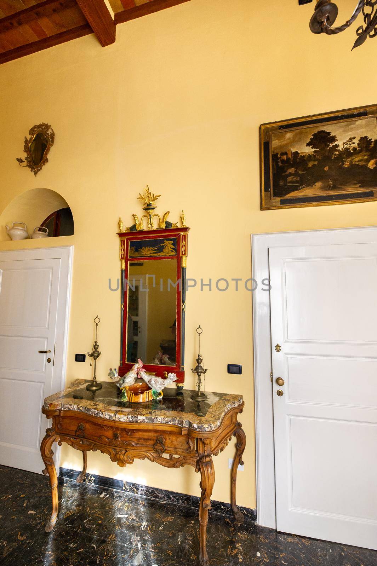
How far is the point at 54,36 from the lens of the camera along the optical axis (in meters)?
3.61

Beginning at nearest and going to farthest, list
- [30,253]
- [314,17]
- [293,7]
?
[314,17], [293,7], [30,253]

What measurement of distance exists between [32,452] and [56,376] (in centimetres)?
83

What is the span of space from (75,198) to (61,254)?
65 centimetres

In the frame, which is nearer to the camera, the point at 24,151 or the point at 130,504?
the point at 130,504

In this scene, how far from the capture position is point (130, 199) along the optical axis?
2.99 metres

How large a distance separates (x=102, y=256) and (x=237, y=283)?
1.46m

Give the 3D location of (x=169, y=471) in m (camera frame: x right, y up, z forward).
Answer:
(-0.17, -1.66, 2.52)

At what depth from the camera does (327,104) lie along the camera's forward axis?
8.06ft

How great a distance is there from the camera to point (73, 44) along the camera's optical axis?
3.54 meters

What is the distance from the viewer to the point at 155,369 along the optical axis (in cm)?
264

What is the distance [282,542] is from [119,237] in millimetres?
2863

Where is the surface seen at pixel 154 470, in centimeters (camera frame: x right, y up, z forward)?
(-30, -168, 256)

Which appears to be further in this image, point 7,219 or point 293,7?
point 7,219

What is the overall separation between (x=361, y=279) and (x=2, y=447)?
396 cm

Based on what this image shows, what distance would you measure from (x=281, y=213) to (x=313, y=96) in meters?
1.07

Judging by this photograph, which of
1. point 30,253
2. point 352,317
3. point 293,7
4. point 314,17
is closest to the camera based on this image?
point 314,17

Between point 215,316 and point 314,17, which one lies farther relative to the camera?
point 215,316

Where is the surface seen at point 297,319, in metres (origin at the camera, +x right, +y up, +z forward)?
(0.88, -0.30, 2.31)

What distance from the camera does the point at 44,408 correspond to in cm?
221

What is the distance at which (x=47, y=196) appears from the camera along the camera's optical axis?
3.62 metres

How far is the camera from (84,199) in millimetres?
3201

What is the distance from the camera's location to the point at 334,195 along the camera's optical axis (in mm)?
2330
